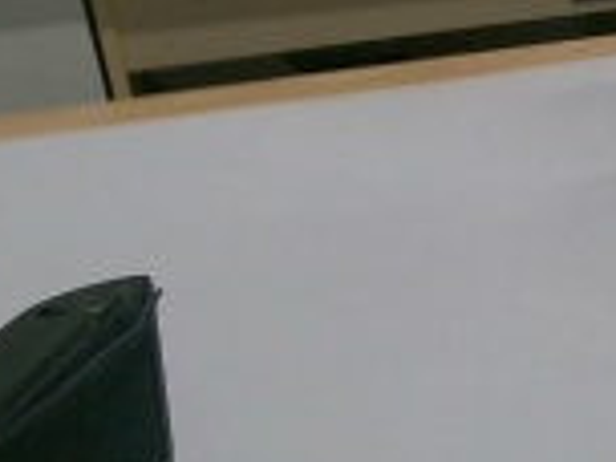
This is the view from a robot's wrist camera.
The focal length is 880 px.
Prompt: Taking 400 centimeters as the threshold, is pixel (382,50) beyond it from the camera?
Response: No.

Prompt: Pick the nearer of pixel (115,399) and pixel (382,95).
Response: Pixel (115,399).

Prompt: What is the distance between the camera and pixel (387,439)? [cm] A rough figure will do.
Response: 22 centimeters.

